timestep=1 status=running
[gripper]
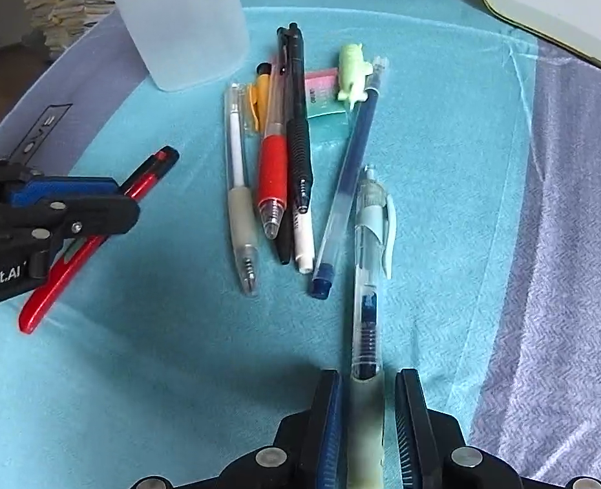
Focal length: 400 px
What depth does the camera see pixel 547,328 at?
approximately 12.2 centimetres
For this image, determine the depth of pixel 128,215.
approximately 17.5 centimetres
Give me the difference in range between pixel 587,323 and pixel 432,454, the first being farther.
approximately 4.7 centimetres
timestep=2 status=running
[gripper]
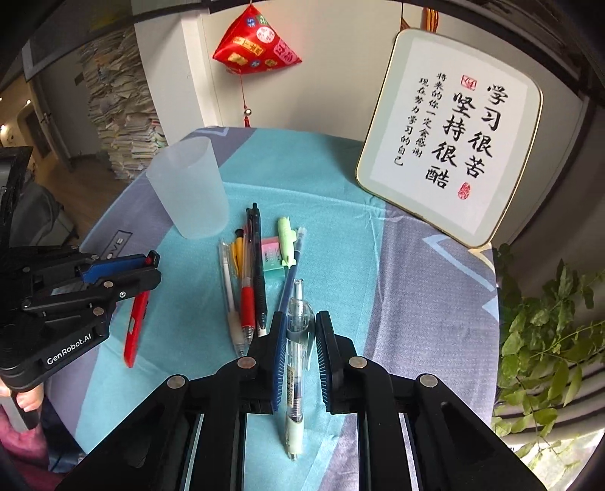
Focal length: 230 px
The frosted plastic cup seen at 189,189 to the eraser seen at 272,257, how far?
approximately 10.5 centimetres
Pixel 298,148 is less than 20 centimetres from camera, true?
nope
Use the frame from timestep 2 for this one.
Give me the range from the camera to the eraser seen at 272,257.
approximately 22.3 centimetres
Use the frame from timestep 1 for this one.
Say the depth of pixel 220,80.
approximately 23.4 centimetres
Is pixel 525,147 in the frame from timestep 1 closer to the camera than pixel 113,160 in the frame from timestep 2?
yep
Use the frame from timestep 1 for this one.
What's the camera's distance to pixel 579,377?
approximately 11.0 centimetres
